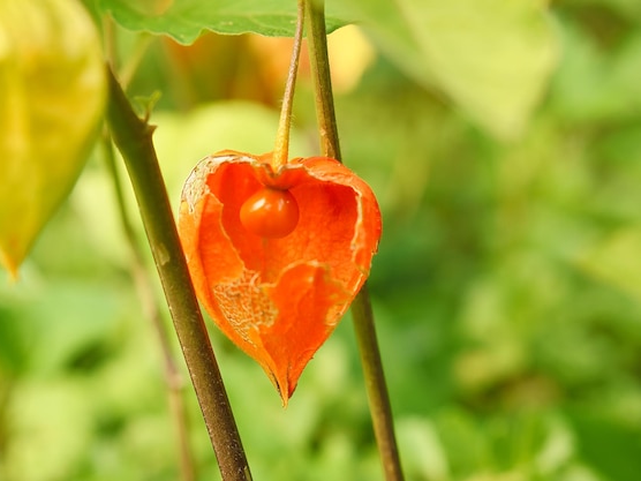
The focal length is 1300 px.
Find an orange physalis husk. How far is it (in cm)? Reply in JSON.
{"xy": [285, 267], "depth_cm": 27.5}
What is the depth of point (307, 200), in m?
0.275
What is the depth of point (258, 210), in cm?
26.0
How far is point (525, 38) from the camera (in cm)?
19.8
